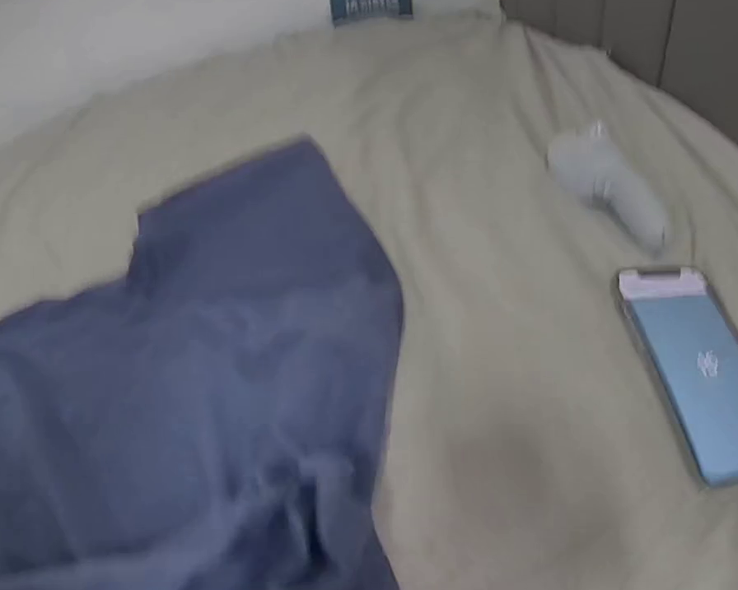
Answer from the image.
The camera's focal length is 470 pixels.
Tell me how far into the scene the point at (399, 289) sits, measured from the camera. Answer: 28.1 cm
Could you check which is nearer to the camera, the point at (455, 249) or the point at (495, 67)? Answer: the point at (455, 249)
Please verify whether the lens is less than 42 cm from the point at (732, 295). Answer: yes
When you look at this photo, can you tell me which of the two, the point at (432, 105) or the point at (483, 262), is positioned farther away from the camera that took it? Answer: the point at (432, 105)
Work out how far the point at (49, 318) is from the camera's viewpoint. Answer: 33.0 cm
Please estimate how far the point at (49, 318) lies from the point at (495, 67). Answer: 53.8 cm
